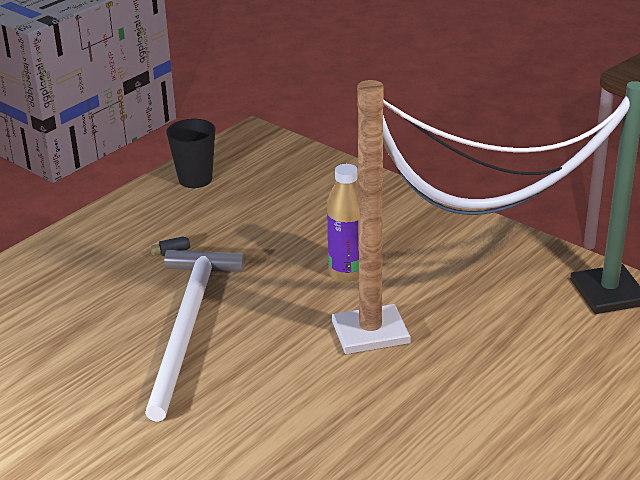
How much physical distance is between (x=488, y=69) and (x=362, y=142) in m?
2.463

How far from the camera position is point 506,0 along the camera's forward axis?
13.972 feet

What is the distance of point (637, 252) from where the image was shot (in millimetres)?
2972

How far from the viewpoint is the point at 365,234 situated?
150.5cm

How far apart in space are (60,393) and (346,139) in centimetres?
204.3

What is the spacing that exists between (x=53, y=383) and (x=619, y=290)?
755mm

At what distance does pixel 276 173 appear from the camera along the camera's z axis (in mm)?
1953

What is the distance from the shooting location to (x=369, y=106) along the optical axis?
1.405m

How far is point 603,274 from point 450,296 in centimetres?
20.7

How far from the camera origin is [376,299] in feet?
5.123

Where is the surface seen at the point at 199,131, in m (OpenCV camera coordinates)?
(-0.190, -0.171, 1.930)

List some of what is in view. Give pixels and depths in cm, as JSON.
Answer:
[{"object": "plug", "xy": [170, 245], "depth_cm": 175.7}, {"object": "hammer", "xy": [186, 318], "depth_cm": 160.3}]

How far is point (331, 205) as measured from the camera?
1.649m

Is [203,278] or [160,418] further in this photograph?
[203,278]

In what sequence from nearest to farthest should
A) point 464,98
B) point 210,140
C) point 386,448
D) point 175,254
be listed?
point 386,448 → point 175,254 → point 210,140 → point 464,98

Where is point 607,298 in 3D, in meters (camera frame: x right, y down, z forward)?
(0.384, 0.078, 1.634)

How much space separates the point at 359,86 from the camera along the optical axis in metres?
1.406

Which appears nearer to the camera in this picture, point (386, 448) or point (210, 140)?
point (386, 448)
